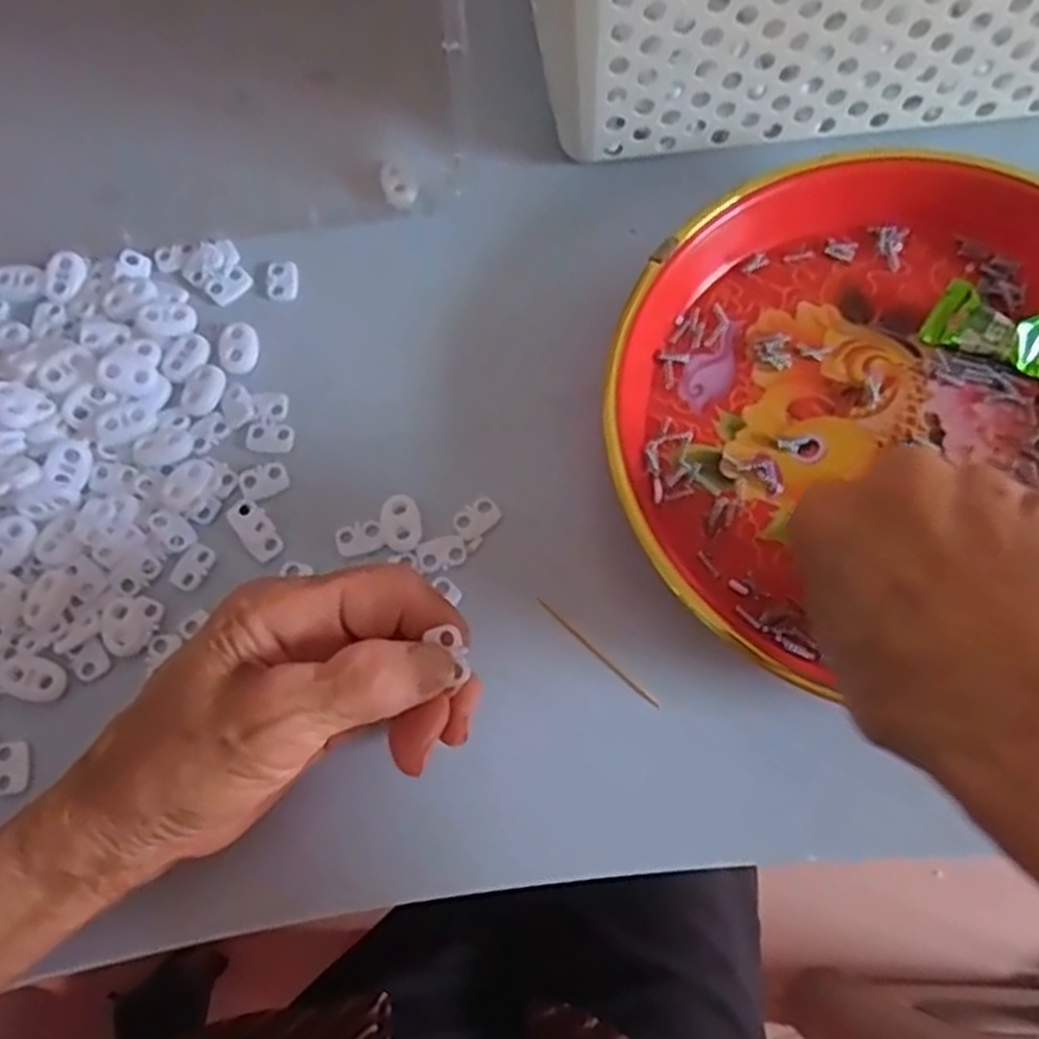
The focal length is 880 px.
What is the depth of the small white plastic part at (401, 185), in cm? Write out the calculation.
Edges: (398, 163), (398, 211)
True span ≈ 2.0 cm
Apparent span = 211 − 163 = 48 px
Distance = focal length × true span ÷ apparent span = 880 × 2.0 ÷ 48 = 36.7 cm
